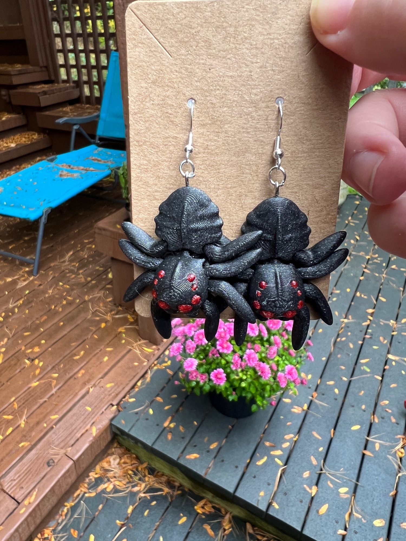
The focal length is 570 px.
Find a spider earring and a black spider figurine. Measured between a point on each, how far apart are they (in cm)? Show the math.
Spider earring: pixel (286, 259), depth: about 14.9 cm
Black spider figurine: pixel (189, 261), depth: about 14.4 cm
Offset in the image plane: about 2.5 cm
Depth offset = 14.9 - 14.4 = 0.5 cm
Straight-line distance = sqrt(offset in the image plane^2 + depth offset^2) = sqrt(2.5^2 + 0.5^2) = 2.5 cm
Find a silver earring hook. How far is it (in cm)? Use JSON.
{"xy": [277, 151], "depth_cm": 14.6}
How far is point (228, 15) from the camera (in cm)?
13.9
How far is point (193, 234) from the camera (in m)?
0.145
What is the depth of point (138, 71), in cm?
14.3
